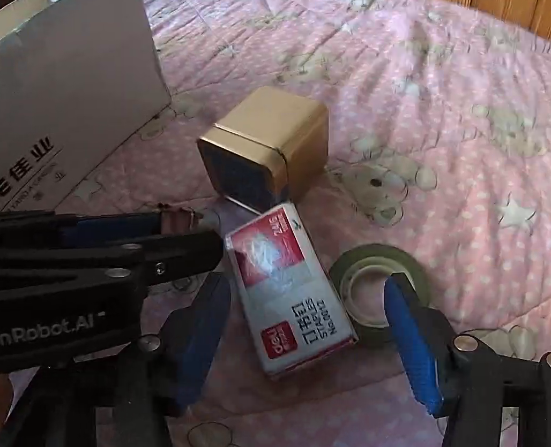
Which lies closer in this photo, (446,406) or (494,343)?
(446,406)

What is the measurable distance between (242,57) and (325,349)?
0.868 ft

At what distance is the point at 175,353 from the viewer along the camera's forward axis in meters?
0.07

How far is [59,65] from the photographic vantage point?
5.84 inches

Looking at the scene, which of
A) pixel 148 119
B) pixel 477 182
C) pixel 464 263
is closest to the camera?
pixel 464 263

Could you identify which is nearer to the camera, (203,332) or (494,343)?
(203,332)

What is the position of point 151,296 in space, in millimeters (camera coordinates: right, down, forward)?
(-63, 38, 156)

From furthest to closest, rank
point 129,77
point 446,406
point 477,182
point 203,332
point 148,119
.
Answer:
point 148,119, point 129,77, point 477,182, point 203,332, point 446,406

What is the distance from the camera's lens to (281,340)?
0.377 ft

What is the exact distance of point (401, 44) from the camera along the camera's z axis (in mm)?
271

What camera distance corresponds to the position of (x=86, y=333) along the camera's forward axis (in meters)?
0.07

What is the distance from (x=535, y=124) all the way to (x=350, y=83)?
160 millimetres

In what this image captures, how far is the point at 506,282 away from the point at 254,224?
13.0 cm

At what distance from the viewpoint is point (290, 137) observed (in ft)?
0.48

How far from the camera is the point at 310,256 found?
4.97 inches

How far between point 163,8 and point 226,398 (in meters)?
0.51

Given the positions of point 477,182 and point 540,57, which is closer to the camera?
point 477,182

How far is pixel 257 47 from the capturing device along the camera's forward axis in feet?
0.94

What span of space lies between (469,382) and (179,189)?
17.7 centimetres

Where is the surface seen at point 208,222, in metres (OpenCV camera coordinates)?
(-0.037, 0.000, 0.178)

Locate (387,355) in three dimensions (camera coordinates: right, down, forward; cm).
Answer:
(4.7, 5.8, 12.9)

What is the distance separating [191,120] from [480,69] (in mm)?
264

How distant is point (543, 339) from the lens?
0.12 meters
